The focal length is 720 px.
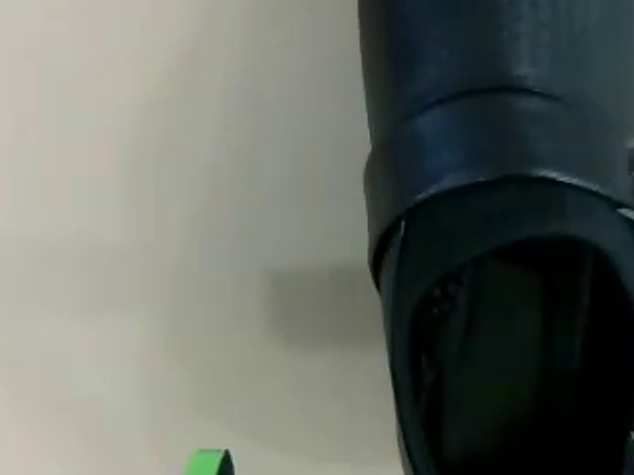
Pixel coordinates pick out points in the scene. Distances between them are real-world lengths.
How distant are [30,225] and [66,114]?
0.144 ft

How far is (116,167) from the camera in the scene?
0.245 m

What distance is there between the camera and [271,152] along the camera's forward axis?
9.37 inches

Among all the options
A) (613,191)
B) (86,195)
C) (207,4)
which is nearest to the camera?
(613,191)

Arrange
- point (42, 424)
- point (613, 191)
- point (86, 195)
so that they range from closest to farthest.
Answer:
point (613, 191)
point (86, 195)
point (42, 424)

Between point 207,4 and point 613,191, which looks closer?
point 613,191

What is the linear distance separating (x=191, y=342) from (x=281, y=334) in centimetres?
3.4

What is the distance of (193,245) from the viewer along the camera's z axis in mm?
249

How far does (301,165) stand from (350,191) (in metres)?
0.019

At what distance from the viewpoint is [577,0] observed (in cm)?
16.2

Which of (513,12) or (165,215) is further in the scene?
(165,215)

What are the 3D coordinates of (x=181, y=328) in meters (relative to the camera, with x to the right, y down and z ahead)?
(-0.049, 0.033, 0.258)

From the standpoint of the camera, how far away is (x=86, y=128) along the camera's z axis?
243mm

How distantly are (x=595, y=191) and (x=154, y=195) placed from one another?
156 millimetres

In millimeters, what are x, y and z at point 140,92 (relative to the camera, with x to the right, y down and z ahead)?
(-61, -49, 237)

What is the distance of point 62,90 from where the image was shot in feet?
0.787

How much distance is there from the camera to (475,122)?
0.475 ft

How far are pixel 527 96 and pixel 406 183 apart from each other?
0.108 feet

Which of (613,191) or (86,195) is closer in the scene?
(613,191)

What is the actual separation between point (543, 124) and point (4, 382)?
233 mm

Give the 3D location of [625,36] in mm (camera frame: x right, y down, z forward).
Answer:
(79, -53, 171)

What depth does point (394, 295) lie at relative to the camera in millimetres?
149

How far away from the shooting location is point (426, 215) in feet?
0.471
